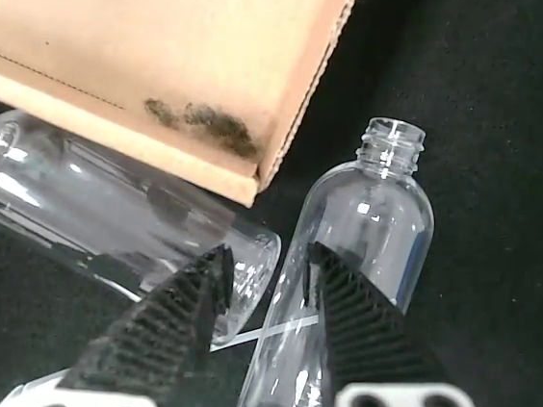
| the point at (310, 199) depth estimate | 0.15 m |
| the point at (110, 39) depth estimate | 0.14 m |
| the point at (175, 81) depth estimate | 0.14 m |
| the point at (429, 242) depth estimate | 0.16 m |
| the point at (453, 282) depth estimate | 0.16 m |
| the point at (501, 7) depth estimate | 0.15 m |
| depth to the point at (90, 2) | 0.14 m |
